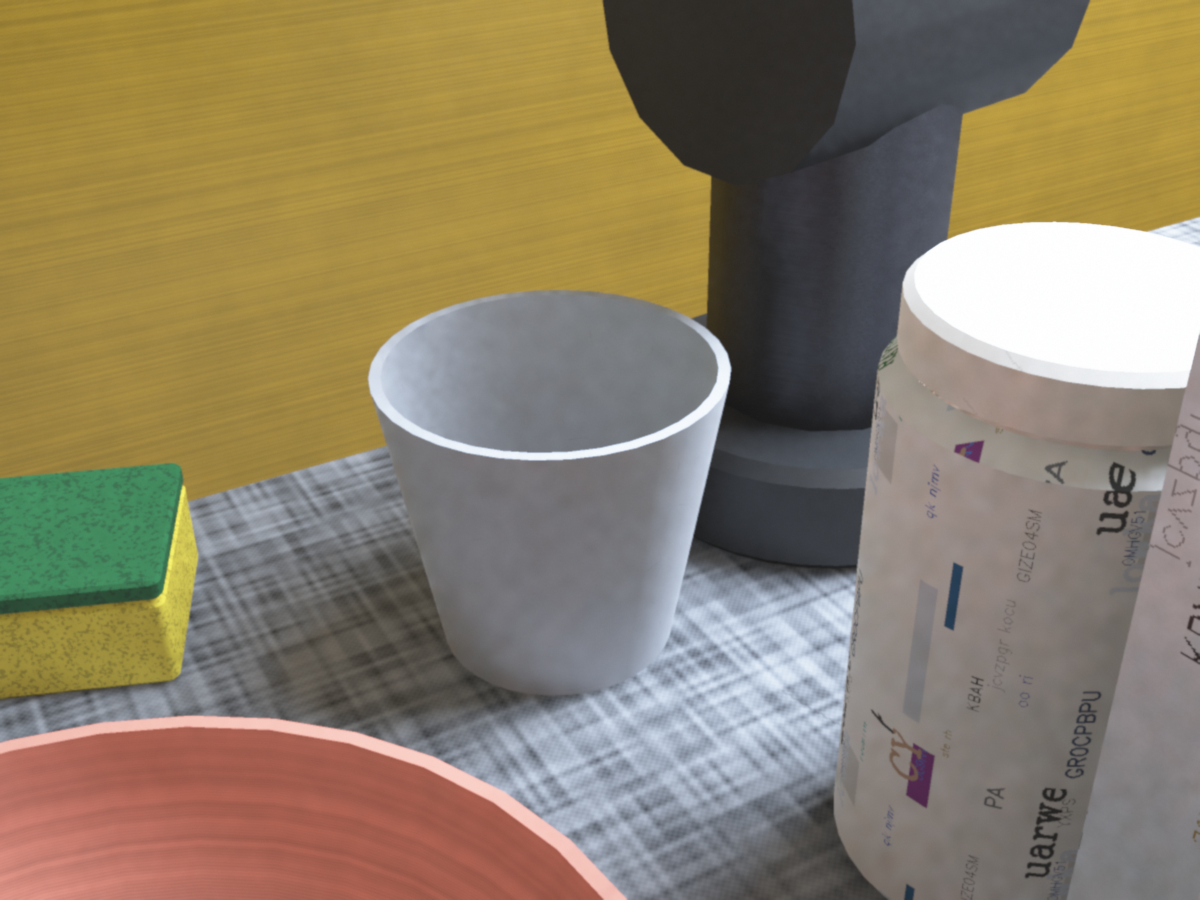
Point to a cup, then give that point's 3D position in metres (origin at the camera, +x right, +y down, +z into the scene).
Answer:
[552, 526], at (-0.011, 0.018, 0.334)

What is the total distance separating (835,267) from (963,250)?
122 mm

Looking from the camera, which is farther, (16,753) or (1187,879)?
(16,753)

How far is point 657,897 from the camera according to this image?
0.317 meters

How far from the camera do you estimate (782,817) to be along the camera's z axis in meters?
0.337

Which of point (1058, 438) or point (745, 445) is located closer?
point (1058, 438)

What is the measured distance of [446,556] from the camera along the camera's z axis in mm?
355

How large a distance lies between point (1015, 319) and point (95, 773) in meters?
0.189

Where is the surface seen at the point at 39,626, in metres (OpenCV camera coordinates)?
(-0.145, 0.046, 0.364)

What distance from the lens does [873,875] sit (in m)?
0.310

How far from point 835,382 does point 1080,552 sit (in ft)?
0.575

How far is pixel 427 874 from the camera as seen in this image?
262 millimetres

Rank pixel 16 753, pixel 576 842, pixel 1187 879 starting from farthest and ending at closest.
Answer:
pixel 576 842, pixel 16 753, pixel 1187 879

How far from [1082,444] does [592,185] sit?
0.538m

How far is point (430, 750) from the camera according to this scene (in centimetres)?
35.8

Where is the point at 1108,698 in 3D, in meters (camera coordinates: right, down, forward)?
(0.094, 0.046, 0.260)

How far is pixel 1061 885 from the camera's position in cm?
28.6

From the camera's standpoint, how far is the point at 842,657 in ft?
1.270
